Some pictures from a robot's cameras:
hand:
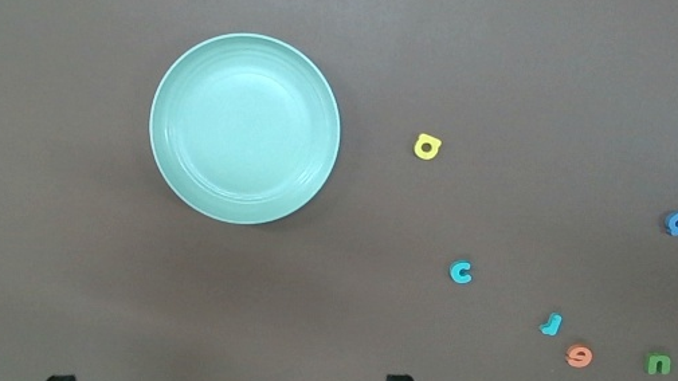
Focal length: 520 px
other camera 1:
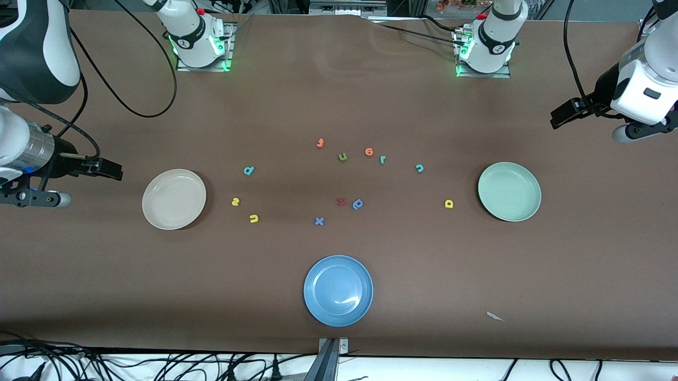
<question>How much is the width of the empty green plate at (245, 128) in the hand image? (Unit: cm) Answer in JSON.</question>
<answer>{"estimate_cm": 19.8}</answer>
